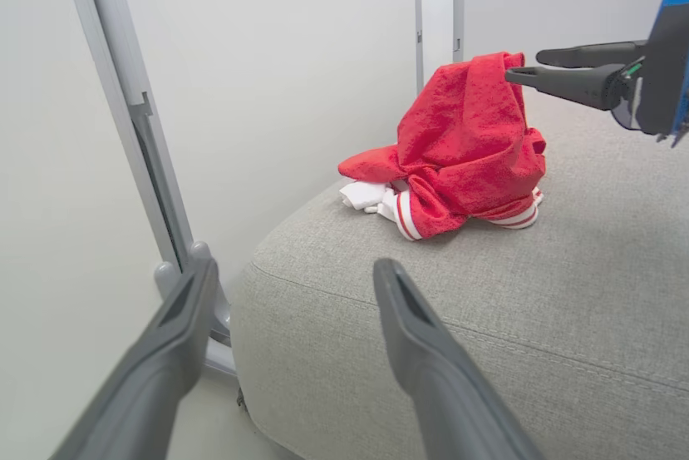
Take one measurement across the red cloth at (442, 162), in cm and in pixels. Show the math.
Physical span ≈ 14.1 cm
Opposite edges: (428, 82), (455, 229)
Span in pixels = √((455 - 428)² + (229 - 82)²) = 149 px
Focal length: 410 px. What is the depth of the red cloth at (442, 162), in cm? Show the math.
Distance from the camera = focal length × physical span / span in pixels = 410 × 14.1 / 149 = 38.8 cm
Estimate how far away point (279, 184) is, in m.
0.891
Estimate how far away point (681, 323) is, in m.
0.247
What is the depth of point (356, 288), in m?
0.358
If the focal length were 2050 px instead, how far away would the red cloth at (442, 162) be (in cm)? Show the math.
Distance from the camera = focal length × physical span / span in pixels = 2050 × 14.1 / 149 = 194.0 cm
